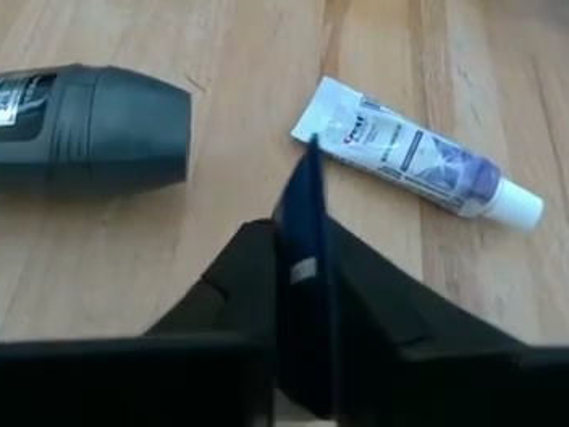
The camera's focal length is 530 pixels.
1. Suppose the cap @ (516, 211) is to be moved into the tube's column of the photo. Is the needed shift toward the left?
Yes.
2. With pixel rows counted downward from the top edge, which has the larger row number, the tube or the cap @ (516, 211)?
The cap.
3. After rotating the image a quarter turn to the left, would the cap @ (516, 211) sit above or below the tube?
Above.
